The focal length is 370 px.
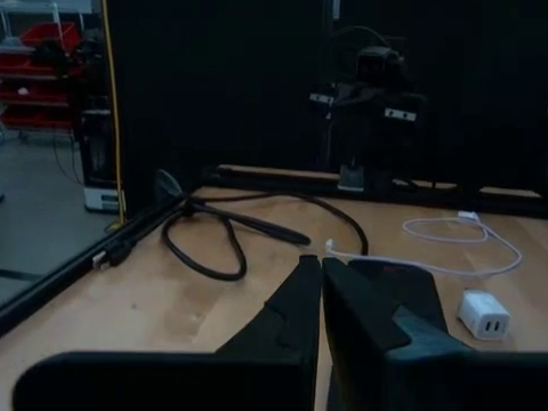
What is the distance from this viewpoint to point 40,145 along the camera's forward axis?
4175mm

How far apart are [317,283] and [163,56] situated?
136.1cm

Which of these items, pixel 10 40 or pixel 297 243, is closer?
pixel 297 243

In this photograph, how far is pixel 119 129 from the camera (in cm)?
142.3

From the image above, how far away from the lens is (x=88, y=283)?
0.422 m

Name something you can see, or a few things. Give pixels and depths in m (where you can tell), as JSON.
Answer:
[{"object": "cube", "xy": [483, 315], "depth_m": 0.341}, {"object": "cable", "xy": [464, 234]}]

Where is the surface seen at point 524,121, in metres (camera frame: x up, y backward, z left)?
(0.231, -0.993, -0.690)

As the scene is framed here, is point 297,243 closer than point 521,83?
Yes

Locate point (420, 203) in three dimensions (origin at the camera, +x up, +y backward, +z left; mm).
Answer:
(3, -690, -277)

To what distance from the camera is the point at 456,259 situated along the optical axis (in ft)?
1.638

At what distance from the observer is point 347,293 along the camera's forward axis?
0.258ft

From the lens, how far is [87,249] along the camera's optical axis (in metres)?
0.459

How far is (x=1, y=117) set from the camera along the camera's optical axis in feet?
12.702

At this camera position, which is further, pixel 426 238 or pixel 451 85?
pixel 451 85

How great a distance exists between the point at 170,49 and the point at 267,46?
0.349 m

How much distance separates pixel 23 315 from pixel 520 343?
0.480 meters

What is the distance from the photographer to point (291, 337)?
6.1 centimetres

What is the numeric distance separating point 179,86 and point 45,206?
192.8cm
